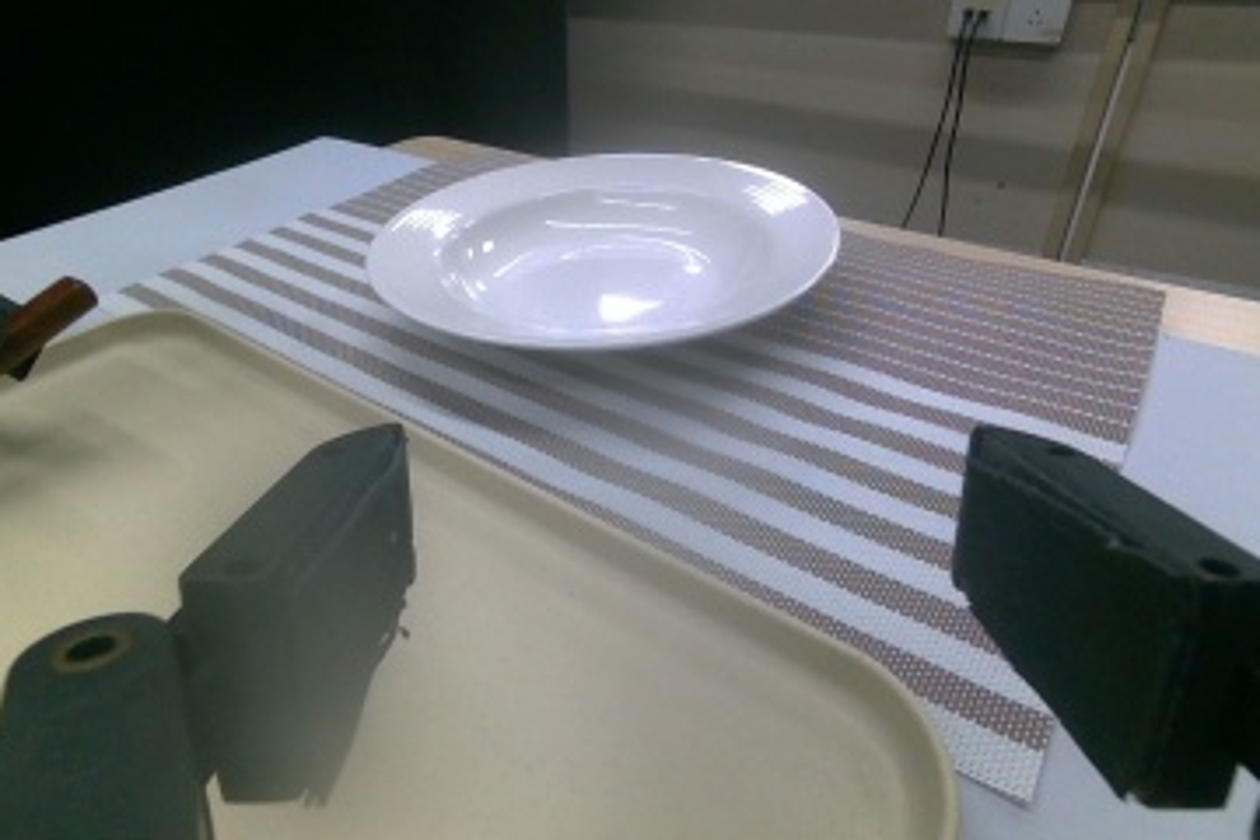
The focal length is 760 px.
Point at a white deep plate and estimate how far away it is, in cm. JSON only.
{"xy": [624, 250], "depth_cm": 39.2}
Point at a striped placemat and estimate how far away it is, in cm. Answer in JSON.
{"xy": [761, 442], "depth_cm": 27.0}
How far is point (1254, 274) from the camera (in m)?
1.191
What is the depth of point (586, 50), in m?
1.589
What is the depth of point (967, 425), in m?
0.273
